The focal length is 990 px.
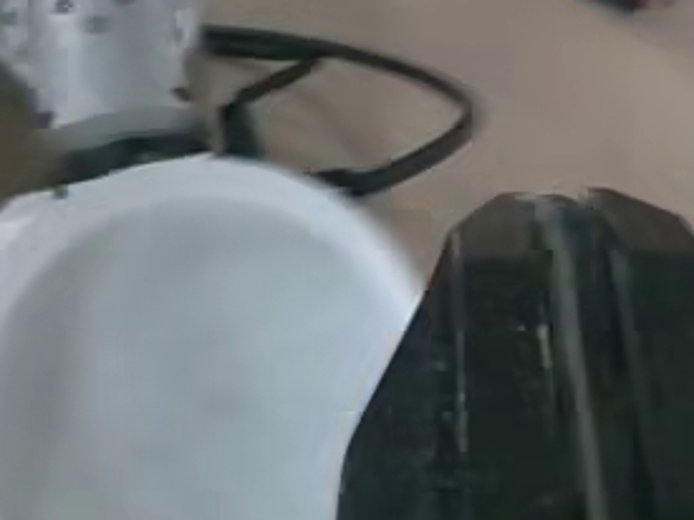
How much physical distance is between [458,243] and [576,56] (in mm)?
319

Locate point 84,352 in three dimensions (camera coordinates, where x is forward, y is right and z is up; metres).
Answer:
(0.158, -0.039, -0.013)

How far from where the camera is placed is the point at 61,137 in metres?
0.28

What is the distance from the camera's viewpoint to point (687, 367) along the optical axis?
0.06 meters

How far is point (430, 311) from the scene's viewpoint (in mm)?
75

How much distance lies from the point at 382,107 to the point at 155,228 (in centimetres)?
21.3

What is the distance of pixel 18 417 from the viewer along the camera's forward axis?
5.99 inches

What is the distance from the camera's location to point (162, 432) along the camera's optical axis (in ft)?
0.52

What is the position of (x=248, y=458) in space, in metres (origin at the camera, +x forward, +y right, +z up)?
(0.156, -0.014, -0.029)

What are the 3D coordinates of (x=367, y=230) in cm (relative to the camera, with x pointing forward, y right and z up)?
(15.6, 0.3, 0.5)

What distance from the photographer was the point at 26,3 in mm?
297

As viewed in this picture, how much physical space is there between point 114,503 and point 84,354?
0.02m

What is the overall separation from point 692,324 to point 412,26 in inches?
13.00

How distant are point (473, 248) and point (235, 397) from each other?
0.288 ft

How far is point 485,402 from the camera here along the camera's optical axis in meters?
0.06

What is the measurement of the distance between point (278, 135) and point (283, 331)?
0.663 feet

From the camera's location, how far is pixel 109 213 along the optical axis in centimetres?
15.6

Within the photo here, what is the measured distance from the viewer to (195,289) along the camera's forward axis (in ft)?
0.53
